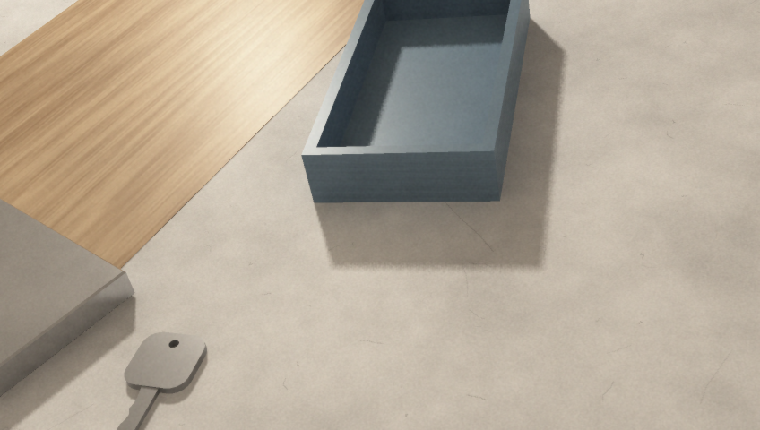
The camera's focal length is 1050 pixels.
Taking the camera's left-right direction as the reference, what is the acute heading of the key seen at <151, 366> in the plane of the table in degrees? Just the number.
73
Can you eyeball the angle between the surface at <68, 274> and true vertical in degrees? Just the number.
90
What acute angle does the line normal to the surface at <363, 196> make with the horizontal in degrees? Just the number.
0
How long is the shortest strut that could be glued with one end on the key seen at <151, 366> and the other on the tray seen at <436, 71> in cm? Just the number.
8.7
